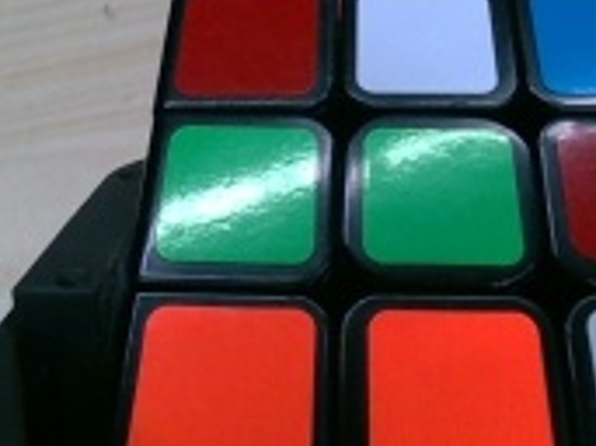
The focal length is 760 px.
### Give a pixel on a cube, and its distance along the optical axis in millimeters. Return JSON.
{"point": [451, 259], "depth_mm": 73}

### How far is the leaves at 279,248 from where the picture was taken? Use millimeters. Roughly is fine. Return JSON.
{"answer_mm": null}

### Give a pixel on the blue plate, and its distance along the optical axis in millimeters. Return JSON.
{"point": null, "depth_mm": null}

